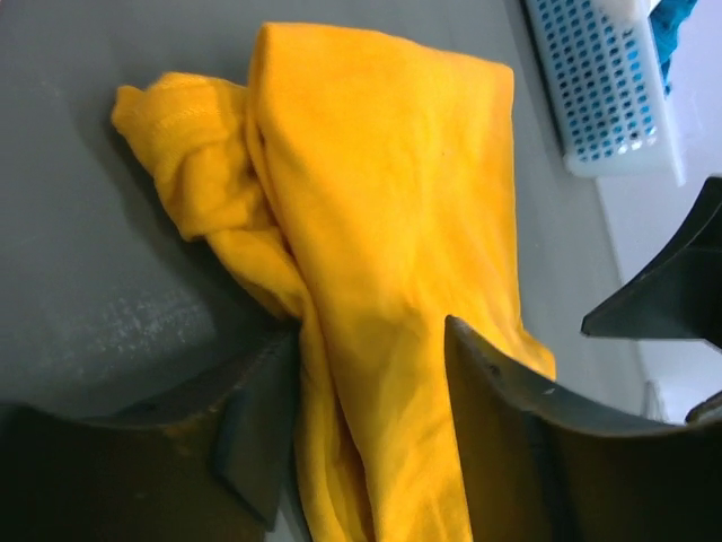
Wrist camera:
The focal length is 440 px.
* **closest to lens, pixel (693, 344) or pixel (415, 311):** pixel (415, 311)
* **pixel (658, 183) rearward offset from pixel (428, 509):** 50cm
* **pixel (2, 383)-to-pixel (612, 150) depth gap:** 37cm
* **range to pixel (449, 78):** 17cm
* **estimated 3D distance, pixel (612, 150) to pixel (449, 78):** 37cm
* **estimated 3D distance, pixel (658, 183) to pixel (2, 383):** 77cm
